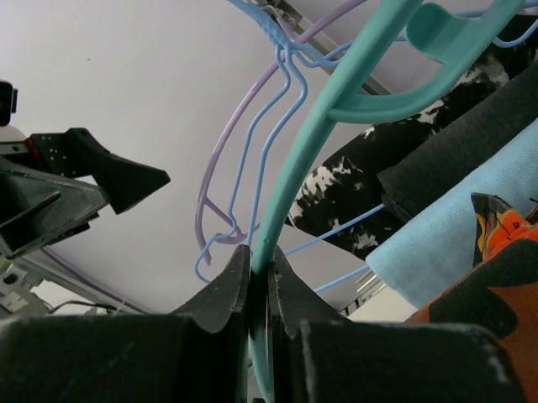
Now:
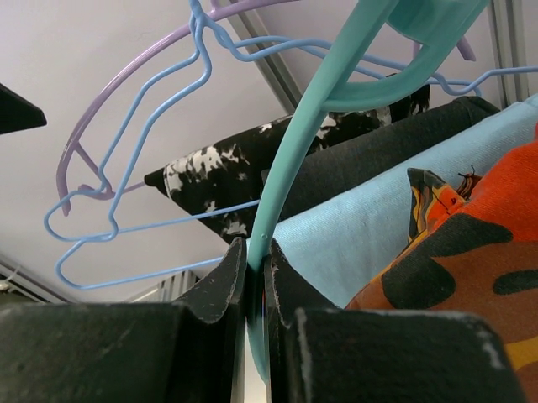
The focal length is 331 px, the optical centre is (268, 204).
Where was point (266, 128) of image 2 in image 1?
[370, 131]
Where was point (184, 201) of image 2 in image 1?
[308, 225]
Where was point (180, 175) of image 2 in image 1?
[298, 201]
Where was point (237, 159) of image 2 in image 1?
[349, 171]
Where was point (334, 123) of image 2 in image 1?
[441, 103]
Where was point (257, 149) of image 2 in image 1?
[367, 155]
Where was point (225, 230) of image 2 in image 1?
[355, 245]
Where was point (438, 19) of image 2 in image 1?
moved
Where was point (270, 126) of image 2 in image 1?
[373, 129]
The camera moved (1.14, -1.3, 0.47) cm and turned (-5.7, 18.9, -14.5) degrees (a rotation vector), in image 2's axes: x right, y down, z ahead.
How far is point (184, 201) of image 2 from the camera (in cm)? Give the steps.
In image 1: (308, 225)
Lens distortion: small
With the camera's turn undone = (308, 225) rotated by (5.7, -18.9, 14.5) degrees = (196, 188)
Shift in y = 188 - 201 = -13 px
Pixels from centre = 188 - 204 = -16 px
Depth = (focal length · move down - pixels from centre · move ahead) / shift = (331 · (-1.3) - (-16) · 0.47) / (-13) = (-430.3 - (-7.52)) / (-13) = -422.78 / (-13) = 32.5 cm
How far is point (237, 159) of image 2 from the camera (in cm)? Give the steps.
In image 1: (349, 171)
Lens distortion: small
With the camera's turn undone = (349, 171) rotated by (5.7, -18.9, 14.5) degrees = (249, 146)
Shift in y = 146 - 159 = -13 px
Pixels from centre = 146 - 204 = -58 px
Depth = (focal length · move down - pixels from centre · move ahead) / shift = (331 · (-1.3) - (-58) · 0.47) / (-13) = (-430.3 - (-27.26)) / (-13) = -403.04 / (-13) = 31.0 cm
